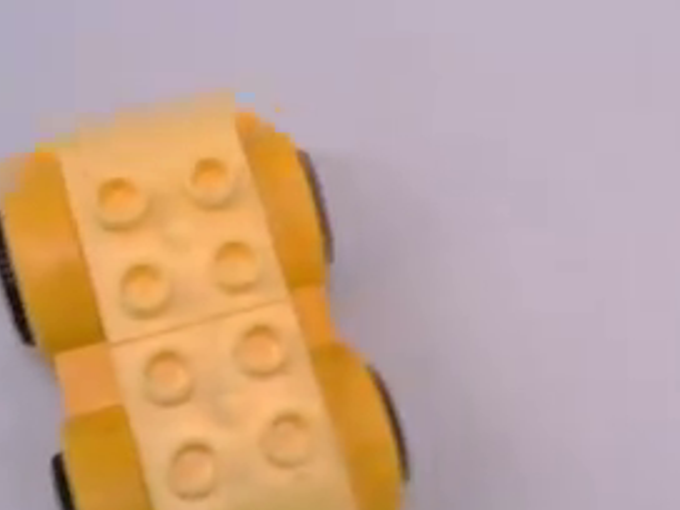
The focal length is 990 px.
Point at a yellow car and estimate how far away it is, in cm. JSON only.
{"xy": [231, 376], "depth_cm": 16.6}
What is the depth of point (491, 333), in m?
0.223
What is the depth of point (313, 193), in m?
0.194
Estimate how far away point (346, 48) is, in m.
0.235
